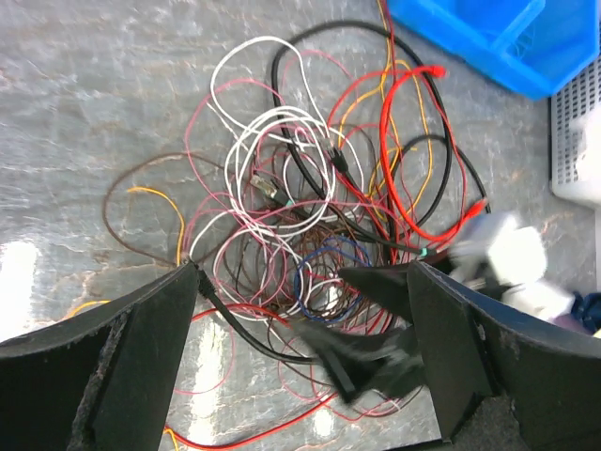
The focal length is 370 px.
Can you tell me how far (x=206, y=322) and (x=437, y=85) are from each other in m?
0.420

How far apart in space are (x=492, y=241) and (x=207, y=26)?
30.9cm

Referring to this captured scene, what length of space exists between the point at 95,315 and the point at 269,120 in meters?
0.302

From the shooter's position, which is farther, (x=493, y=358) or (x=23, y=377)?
(x=493, y=358)

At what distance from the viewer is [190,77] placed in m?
0.327

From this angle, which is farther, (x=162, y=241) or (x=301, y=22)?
(x=301, y=22)

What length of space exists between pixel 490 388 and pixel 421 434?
41.9 cm

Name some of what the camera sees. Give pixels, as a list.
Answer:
- cables (282,197)

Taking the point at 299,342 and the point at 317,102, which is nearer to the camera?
the point at 299,342

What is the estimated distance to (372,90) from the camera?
0.435 m

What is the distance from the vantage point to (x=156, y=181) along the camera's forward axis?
1.005 feet

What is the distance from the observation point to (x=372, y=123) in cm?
43.0

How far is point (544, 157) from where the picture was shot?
2.043 feet

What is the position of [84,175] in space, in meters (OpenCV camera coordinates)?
(-0.171, -0.040, 0.281)

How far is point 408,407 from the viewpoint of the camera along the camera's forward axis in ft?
1.400

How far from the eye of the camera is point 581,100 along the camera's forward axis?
0.579 metres

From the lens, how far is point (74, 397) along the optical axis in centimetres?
7.1

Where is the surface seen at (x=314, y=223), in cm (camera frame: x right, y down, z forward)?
(0.8, -0.4, 34.4)
